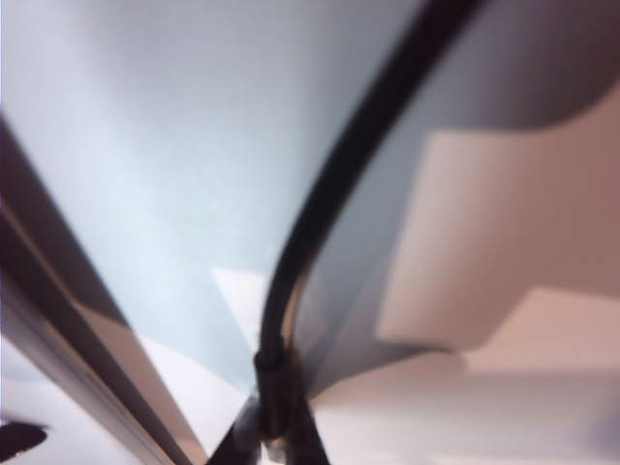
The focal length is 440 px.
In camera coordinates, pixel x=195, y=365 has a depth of 9.5 cm.
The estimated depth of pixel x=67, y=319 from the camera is 8.3 cm.
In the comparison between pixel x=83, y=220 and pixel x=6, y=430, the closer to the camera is pixel x=83, y=220.
